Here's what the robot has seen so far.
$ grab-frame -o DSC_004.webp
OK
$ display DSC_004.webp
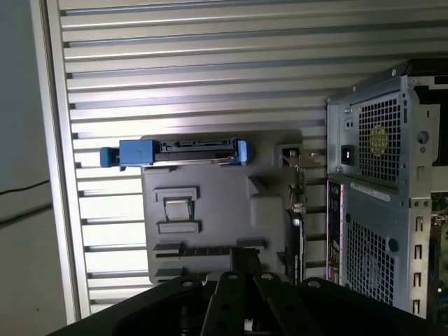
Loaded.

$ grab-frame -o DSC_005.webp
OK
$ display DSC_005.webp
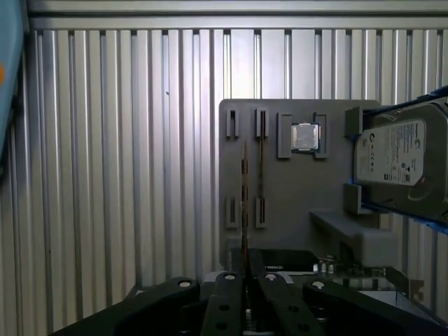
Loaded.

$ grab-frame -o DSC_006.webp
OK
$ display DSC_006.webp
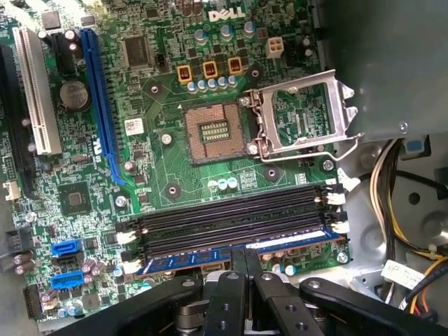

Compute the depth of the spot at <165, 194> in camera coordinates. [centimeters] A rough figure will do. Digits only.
21
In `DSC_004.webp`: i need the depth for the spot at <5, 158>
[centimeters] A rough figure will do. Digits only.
118
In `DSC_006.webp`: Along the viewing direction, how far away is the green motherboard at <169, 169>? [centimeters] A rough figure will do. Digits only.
21
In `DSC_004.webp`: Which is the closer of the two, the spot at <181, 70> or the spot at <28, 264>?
spot at <181, 70>
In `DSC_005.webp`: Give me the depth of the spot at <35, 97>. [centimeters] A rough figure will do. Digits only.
35
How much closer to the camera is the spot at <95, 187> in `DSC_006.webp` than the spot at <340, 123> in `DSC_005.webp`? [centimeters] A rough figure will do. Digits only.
14
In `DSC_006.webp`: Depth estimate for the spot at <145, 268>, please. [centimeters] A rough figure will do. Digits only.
18
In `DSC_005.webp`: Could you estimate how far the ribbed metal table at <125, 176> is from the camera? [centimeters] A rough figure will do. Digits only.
36
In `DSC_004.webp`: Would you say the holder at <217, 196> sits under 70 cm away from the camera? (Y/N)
Y
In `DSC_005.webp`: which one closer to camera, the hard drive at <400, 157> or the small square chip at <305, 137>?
hard drive
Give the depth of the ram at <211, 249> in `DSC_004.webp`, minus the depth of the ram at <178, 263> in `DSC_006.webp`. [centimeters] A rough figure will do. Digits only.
19
